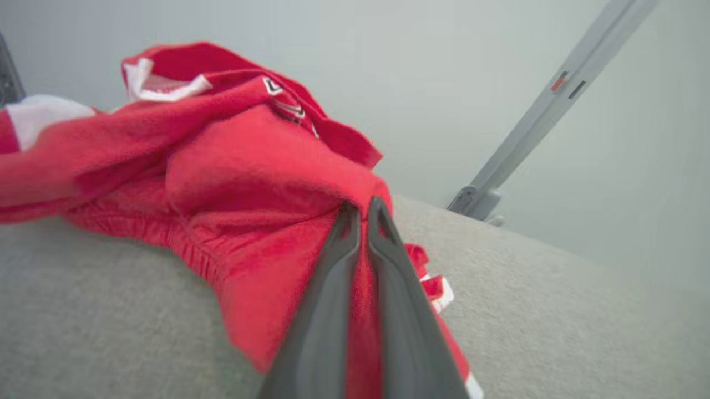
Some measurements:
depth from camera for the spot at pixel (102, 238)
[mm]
135 mm.
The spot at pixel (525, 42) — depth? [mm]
411 mm.
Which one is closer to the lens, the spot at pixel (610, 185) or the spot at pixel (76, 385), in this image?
The spot at pixel (76, 385).
